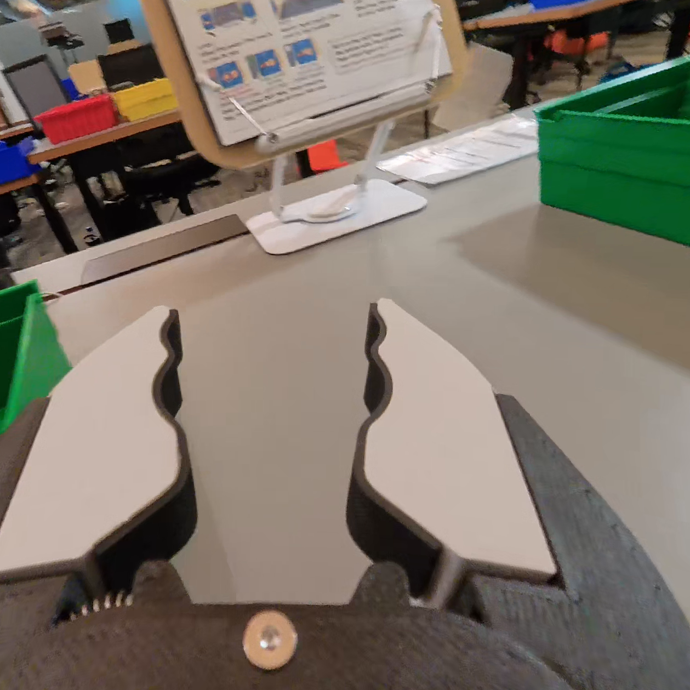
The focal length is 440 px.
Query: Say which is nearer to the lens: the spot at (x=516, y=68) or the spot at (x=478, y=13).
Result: The spot at (x=516, y=68).
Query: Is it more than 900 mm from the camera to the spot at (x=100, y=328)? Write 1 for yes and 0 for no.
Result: 0
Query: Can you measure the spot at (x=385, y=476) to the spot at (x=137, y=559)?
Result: ~41 mm.
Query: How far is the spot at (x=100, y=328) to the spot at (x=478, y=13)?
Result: ~3797 mm.
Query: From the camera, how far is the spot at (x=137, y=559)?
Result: ~64 mm.
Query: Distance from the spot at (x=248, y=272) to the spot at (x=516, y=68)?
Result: ~2560 mm.
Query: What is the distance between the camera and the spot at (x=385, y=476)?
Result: ~75 mm.
